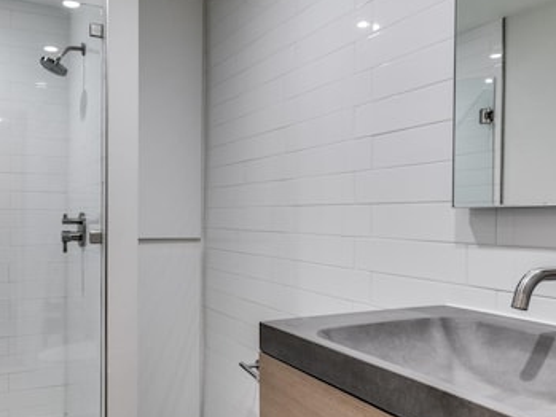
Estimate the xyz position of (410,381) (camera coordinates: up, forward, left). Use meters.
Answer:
(-0.24, 0.73, -0.18)

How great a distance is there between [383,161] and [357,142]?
13cm

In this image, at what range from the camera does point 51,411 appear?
223 cm

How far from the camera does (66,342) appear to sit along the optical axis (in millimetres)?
2236

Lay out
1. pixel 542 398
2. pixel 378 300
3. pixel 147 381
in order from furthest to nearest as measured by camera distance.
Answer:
pixel 147 381 > pixel 378 300 > pixel 542 398

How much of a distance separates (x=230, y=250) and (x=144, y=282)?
0.50 m

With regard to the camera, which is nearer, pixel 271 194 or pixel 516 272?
pixel 516 272

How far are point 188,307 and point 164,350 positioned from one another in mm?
256

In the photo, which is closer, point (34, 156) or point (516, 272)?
point (516, 272)

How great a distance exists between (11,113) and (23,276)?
0.75 metres

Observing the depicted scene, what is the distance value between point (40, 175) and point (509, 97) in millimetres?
1863

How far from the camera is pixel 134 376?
2.12 metres

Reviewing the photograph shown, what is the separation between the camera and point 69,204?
2.21 m

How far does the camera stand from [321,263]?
5.94 feet

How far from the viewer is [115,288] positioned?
81.3 inches

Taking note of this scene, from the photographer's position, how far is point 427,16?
1425mm

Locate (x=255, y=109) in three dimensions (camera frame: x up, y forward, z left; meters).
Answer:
(0.44, 2.23, 0.11)

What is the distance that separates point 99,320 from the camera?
2.10 meters

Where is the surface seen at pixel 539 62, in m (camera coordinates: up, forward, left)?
(0.32, 1.22, -0.57)

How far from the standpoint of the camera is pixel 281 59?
206cm

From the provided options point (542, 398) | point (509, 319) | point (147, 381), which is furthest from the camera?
point (147, 381)

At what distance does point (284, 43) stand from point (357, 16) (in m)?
0.44

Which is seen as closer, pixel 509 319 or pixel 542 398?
pixel 542 398
